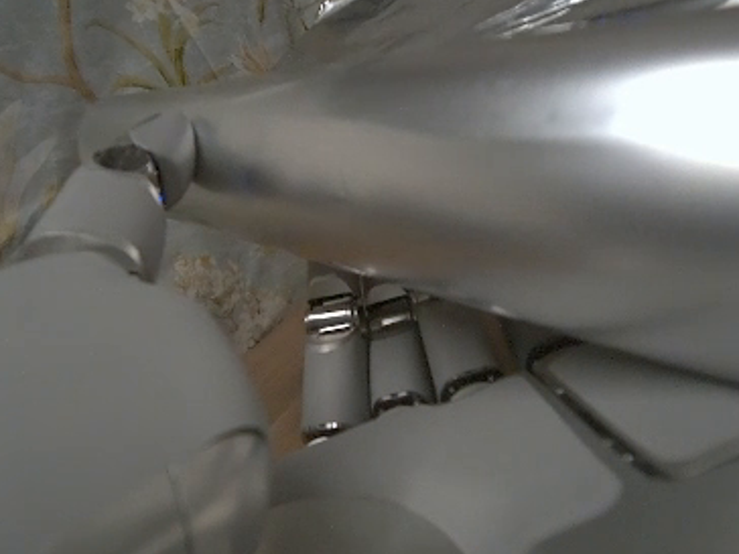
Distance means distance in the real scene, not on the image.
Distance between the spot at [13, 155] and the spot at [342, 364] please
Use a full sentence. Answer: A string stretched from the spot at [13, 155] to the spot at [342, 364] would measure 35.5 cm.
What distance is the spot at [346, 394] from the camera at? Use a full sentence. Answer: The scene depth at the spot at [346, 394] is 9.9 cm.
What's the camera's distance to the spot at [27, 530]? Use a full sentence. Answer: In this image, the depth of the spot at [27, 530] is roughly 3.9 cm.
